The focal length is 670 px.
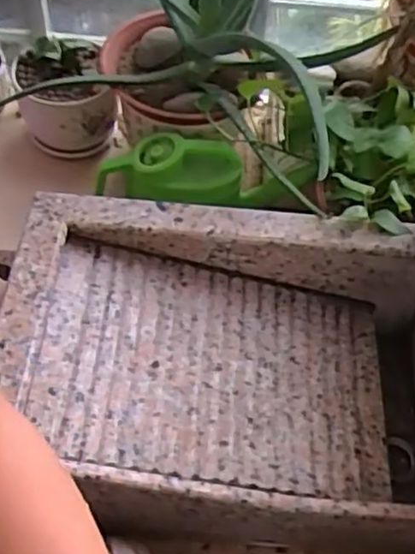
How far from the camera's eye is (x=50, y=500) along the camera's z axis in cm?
41.6

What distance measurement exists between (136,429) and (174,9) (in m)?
0.568

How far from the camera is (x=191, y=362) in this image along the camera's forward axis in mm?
769

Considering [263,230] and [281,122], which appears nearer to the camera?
[263,230]

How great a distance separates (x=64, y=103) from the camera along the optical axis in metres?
1.038

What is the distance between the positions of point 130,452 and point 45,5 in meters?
0.784

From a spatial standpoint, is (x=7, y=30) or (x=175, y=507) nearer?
(x=175, y=507)

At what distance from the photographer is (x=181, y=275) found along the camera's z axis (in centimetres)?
82.5

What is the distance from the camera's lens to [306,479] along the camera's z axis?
0.736 meters

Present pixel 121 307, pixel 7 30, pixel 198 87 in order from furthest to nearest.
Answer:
1. pixel 7 30
2. pixel 198 87
3. pixel 121 307

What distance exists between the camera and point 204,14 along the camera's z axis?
36.52 inches

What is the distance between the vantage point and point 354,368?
0.830 metres

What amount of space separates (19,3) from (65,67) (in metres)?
0.167

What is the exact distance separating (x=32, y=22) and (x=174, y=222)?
590 mm

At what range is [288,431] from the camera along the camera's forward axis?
29.98 inches

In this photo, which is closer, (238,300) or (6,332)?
(6,332)

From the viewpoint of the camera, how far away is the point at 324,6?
1.090m

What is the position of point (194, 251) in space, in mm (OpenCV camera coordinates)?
(-15, -31, 813)

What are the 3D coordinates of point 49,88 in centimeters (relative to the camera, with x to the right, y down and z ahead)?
(-24.0, -28.6, 101.2)

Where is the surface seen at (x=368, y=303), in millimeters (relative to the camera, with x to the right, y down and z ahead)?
(215, 35, 894)

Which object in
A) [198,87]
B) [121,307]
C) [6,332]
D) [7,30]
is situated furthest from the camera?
[7,30]

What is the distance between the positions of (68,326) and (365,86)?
1.969ft

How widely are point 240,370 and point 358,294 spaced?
20.5 centimetres
